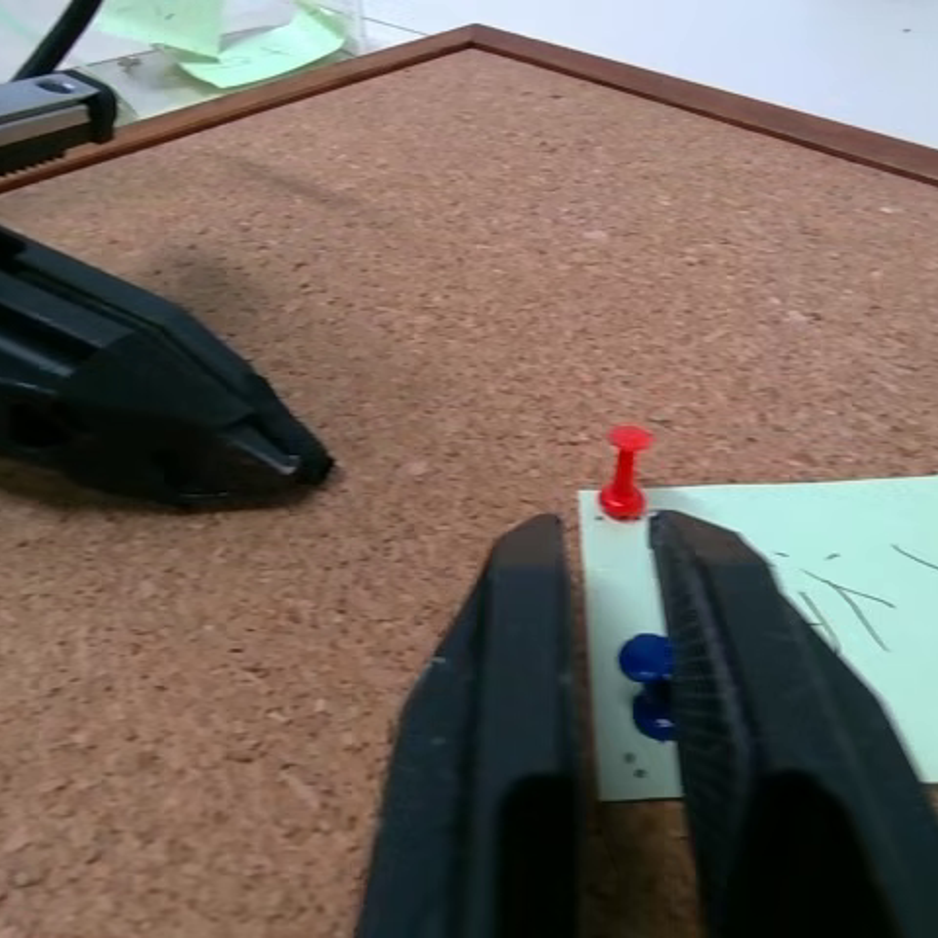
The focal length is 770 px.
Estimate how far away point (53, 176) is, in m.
0.222
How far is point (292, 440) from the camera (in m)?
0.121
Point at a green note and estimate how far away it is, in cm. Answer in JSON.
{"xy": [911, 628], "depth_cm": 10.3}
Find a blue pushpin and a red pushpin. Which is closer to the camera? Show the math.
Blue pushpin: pixel (647, 663), depth ~ 9.5 cm
Red pushpin: pixel (622, 469), depth ~ 11.6 cm
Compare the depths: 9.5 < 11.6
Closer to the camera: blue pushpin
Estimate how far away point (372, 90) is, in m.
0.266
